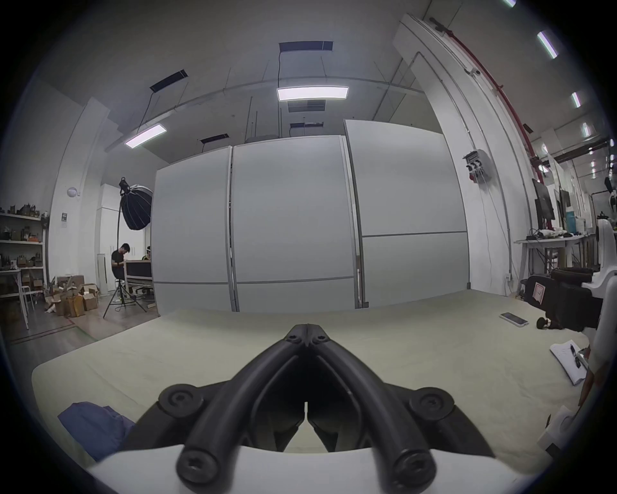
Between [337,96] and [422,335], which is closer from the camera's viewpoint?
[422,335]

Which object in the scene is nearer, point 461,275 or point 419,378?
point 419,378

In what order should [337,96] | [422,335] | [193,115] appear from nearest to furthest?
[422,335], [337,96], [193,115]

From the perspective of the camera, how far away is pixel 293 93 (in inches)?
93.75

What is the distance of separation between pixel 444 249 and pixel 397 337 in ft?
4.086

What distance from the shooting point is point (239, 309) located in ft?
4.531

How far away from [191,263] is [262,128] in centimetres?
638.0

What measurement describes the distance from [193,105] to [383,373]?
529.1 centimetres

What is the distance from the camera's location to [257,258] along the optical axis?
4.571 ft

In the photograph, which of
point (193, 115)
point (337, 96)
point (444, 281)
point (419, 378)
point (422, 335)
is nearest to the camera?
point (419, 378)

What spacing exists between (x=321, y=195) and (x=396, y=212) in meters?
0.638

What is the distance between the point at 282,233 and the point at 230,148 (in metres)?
0.959

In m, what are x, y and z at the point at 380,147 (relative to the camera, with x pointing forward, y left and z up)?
(1.401, -0.639, 0.897)

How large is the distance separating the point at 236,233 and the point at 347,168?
1.067m

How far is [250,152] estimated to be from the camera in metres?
1.428

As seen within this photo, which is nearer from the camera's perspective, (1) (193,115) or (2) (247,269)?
(2) (247,269)

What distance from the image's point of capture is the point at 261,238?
1399 mm

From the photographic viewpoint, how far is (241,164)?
4.674 feet

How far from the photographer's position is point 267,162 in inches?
55.99

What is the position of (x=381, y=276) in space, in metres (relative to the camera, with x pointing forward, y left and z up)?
(1.355, -0.571, -0.222)

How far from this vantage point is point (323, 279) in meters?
1.381

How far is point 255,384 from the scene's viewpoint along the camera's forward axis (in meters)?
0.064

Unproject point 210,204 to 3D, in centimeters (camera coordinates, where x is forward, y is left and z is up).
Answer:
(140.5, 84.6, 37.5)
